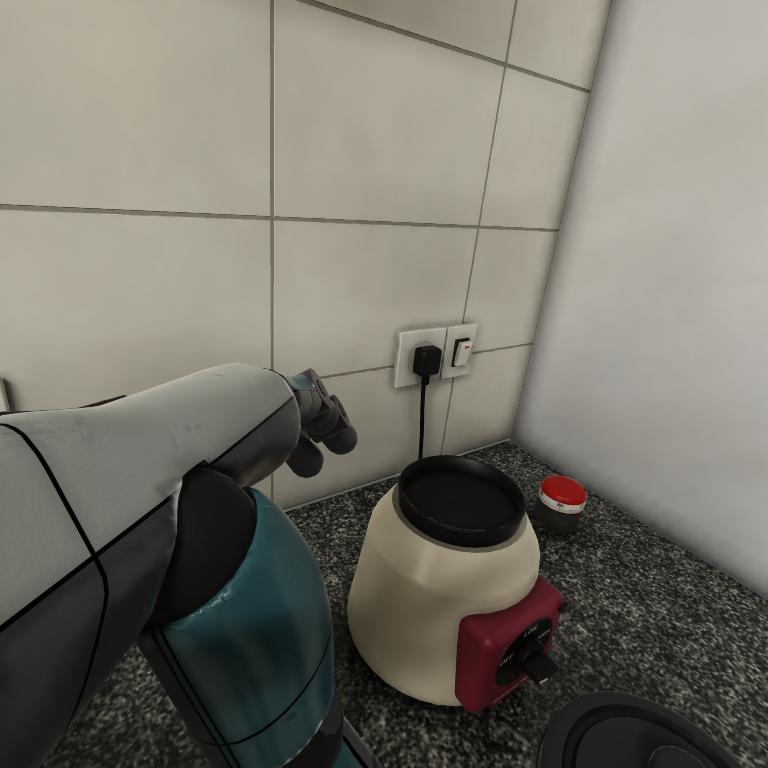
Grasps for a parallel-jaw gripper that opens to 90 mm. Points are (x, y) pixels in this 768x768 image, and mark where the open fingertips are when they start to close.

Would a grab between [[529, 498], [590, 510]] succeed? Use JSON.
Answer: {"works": true}

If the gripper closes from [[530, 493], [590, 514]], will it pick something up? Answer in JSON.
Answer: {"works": true}

